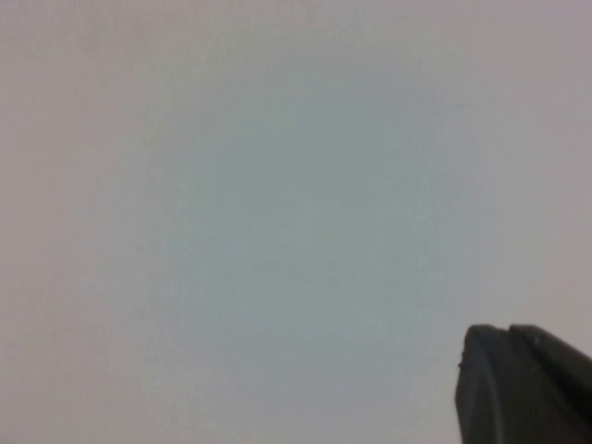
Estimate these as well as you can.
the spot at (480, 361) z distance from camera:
10.2cm.
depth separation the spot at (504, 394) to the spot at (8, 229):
41.0cm.
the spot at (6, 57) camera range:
45.9cm.
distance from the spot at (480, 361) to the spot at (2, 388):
54.3cm.
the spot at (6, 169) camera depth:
48.2cm.
